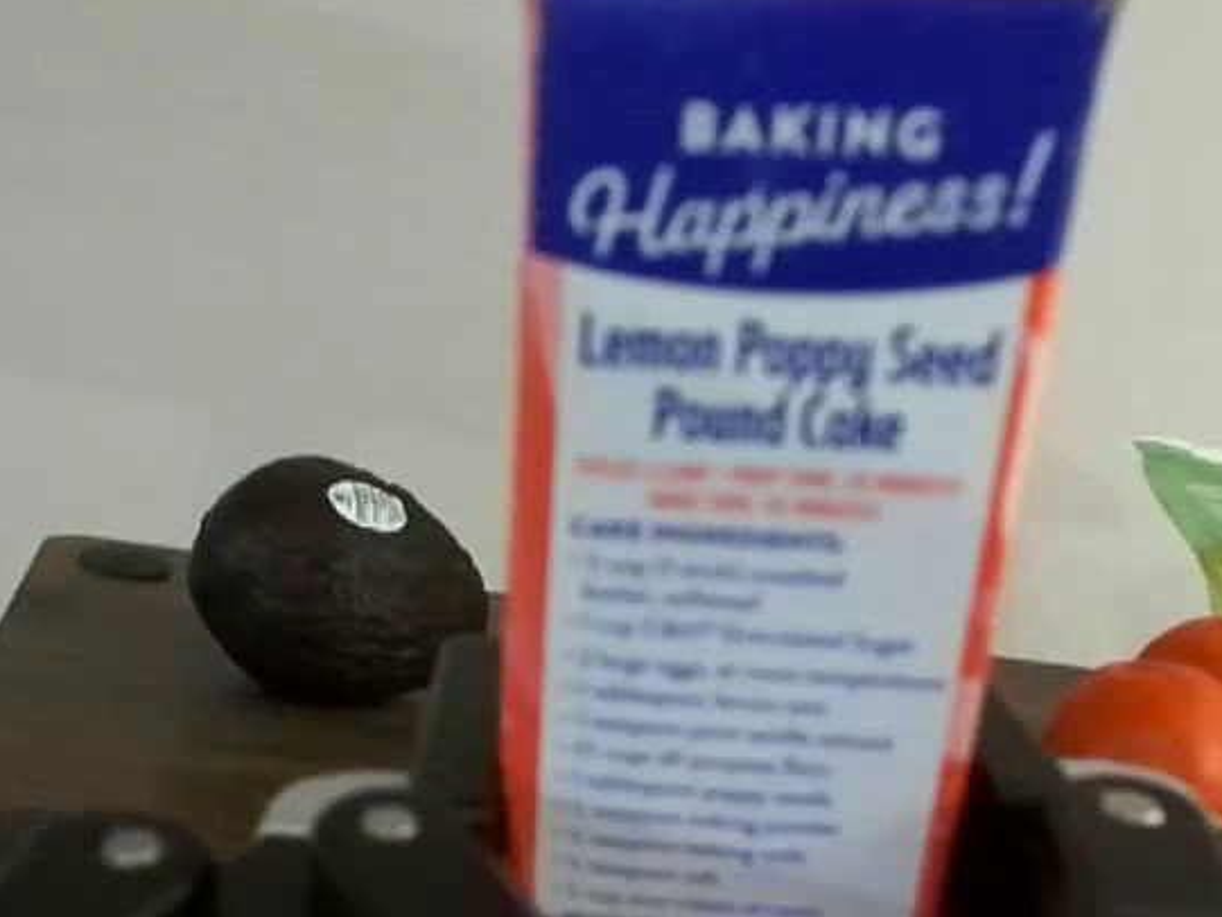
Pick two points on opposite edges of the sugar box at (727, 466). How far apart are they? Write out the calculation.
Actual size ≈ 3.6 cm
Opposite edges: (516, 426), (1008, 521)
Apparent size = √((1008 − 516)² + (521 − 426)²) = 501 px
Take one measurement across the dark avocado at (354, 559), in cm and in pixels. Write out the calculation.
Actual size ≈ 6.9 cm
Opposite edges: (240, 670), (417, 499)
Apparent size = √((417 − 240)² + (670 − 499)²) = 246 px
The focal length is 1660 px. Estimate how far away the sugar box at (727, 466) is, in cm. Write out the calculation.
Distance from the camera = focal length × actual size / apparent size = 1660 × 3.6 / 501 = 11.9 cm
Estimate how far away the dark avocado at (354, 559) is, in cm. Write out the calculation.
Distance from the camera = focal length × actual size / apparent size = 1660 × 6.9 / 246 = 46.6 cm
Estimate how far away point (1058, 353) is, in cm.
73.5
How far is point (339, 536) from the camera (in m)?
0.448
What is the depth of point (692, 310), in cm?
11.4
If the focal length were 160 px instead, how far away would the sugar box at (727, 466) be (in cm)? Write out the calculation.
Distance from the camera = focal length × actual size / apparent size = 160 × 3.6 / 501 = 1.1 cm
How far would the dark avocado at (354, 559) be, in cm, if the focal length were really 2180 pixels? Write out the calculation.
Distance from the camera = focal length × actual size / apparent size = 2180 × 6.9 / 246 = 61.1 cm
